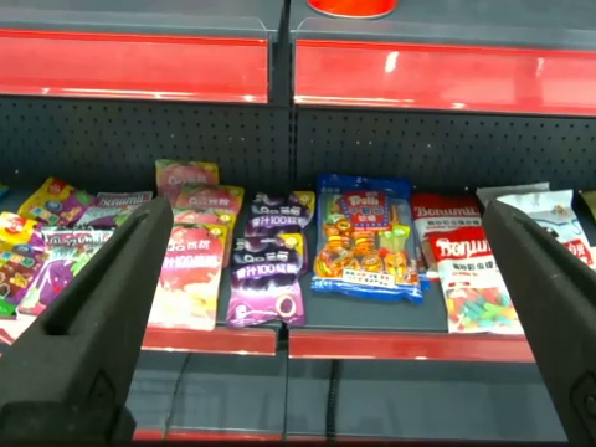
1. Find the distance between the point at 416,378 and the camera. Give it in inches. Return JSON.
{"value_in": 33.7}
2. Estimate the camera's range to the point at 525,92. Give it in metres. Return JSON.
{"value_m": 0.277}
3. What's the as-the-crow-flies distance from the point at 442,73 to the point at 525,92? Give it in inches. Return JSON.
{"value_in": 2.3}
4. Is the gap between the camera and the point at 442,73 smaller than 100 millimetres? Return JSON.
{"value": false}
